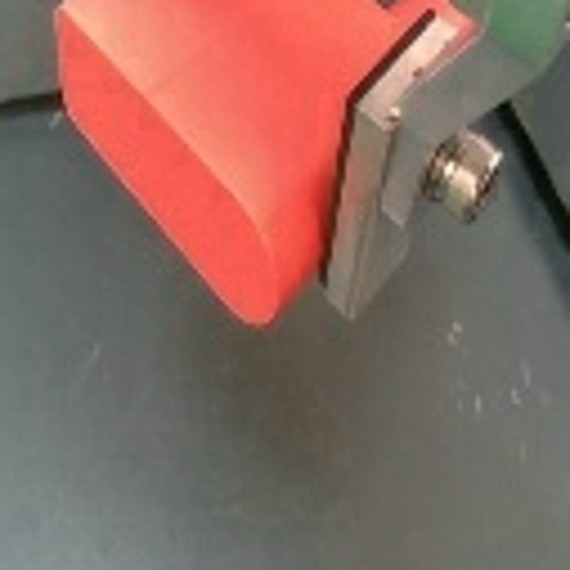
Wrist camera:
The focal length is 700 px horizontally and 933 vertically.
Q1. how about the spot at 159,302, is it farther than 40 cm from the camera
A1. No

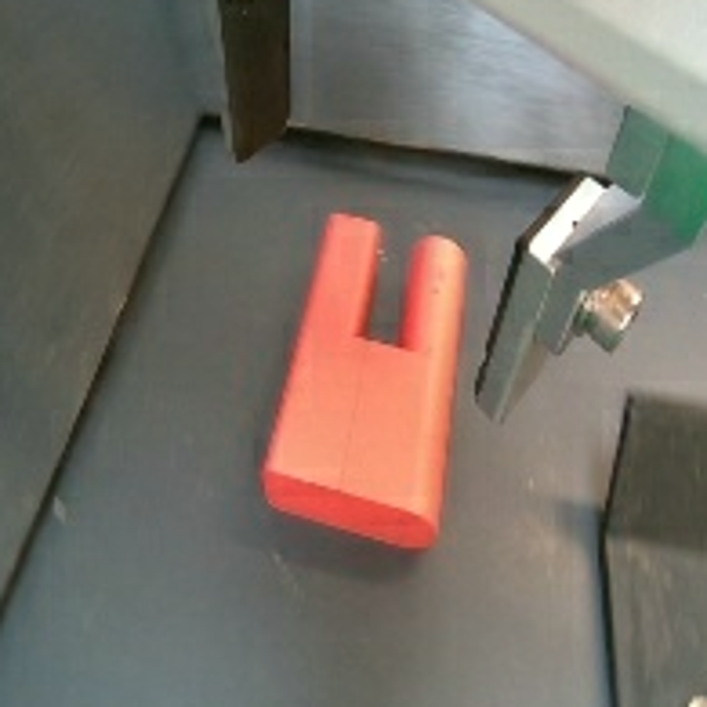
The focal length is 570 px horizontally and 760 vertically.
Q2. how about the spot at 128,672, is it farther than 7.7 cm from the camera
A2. Yes

